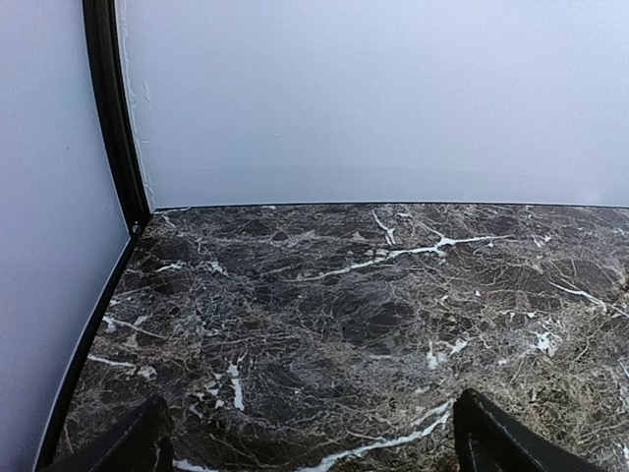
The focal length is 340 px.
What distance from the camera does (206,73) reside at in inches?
14.02

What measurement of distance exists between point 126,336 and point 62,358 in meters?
0.080

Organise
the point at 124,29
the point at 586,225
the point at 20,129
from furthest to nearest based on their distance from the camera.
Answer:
the point at 586,225 → the point at 124,29 → the point at 20,129

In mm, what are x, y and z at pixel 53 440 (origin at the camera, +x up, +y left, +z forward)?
(-146, 182, 164)

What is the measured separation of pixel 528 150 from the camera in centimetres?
42.9

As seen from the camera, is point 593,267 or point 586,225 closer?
point 593,267

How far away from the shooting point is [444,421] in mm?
195

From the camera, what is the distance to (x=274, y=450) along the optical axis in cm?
18.3

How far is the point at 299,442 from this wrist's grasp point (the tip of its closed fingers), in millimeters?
123

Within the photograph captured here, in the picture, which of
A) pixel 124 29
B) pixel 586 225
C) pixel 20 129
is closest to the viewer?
pixel 20 129

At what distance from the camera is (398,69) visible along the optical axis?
0.366 m

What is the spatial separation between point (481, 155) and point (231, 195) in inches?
14.17

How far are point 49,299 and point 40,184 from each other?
4.17 inches

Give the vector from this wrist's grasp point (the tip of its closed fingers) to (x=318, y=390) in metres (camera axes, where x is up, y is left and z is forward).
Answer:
(-0.054, -0.006, 0.128)

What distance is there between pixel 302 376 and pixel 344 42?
34.9 cm

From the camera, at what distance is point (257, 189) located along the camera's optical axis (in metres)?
0.448

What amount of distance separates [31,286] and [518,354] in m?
0.418

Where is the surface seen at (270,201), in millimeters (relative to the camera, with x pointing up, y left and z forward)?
(49, 48, 457)

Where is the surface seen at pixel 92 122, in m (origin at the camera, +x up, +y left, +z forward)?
(0.138, 0.256, 0.333)

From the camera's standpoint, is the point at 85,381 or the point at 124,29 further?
the point at 124,29

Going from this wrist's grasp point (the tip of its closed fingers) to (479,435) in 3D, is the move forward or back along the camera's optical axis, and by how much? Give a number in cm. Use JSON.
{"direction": "back", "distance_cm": 2.4}

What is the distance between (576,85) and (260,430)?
1.970 feet

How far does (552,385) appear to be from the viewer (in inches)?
8.07

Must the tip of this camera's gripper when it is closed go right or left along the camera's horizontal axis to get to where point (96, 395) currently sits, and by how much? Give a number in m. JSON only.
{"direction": "left", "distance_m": 0.161}

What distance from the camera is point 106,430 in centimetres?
18.0

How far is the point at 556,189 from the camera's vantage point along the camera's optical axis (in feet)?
1.530
